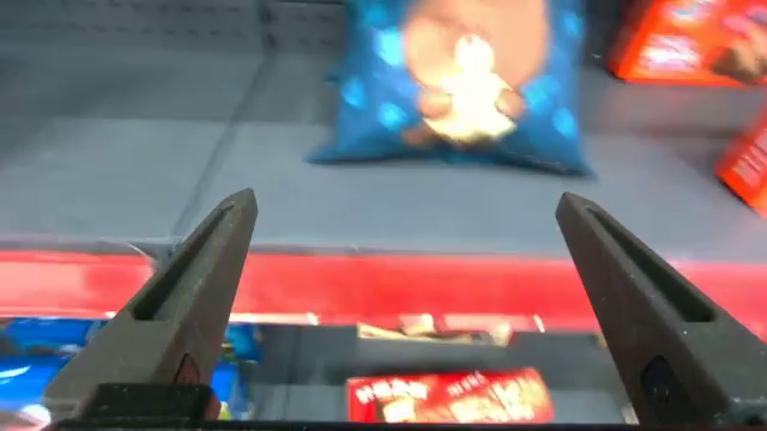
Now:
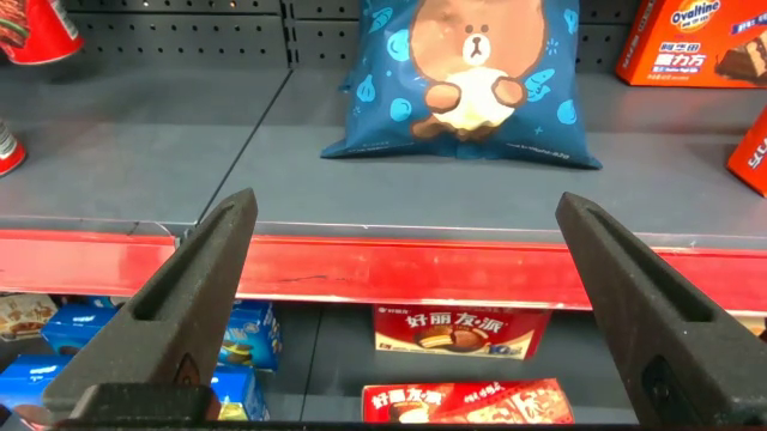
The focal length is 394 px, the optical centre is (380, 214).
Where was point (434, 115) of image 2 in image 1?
[426, 122]
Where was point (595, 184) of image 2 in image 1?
[588, 195]
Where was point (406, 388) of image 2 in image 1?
[390, 380]
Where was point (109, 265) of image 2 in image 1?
[74, 288]
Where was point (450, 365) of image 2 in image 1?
[432, 353]
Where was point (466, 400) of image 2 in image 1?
[449, 391]
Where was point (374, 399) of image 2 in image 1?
[358, 392]
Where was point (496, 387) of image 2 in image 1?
[478, 377]
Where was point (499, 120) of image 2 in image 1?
[493, 127]
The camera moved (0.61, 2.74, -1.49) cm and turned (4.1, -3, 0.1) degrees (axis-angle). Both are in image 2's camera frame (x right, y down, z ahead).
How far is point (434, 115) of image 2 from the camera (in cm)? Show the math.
Same point in image 1: (426, 122)
Lens distortion: small
Corrected for the turn = (426, 122) rotated by (-4.1, 3, -0.1) degrees = (446, 151)
Parallax in y = 151 − 115 = 36 px
Pixels from centre = 151 − 214 = -63 px
Depth = (focal length × move down − pixels from centre × move ahead) ÷ parallax = (394 × 2.74 − (-63) × (-1.49)) ÷ 36 = (1079.56 − 93.87) ÷ 36 = 985.69 ÷ 36 = 27.4 cm
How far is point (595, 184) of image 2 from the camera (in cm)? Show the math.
Same point in image 1: (588, 195)
Lens distortion: small
Corrected for the turn = (588, 195) rotated by (-4.1, 3, -0.1) degrees = (615, 223)
Parallax in y = 223 − 184 = 39 px
Pixels from centre = 223 − 214 = 9 px
Depth = (focal length × move down − pixels from centre × move ahead) ÷ parallax = (394 × 2.74 − 9 × (-1.49)) ÷ 39 = (1079.56 − (-13.41)) ÷ 39 = 1092.97 ÷ 39 = 28.0 cm
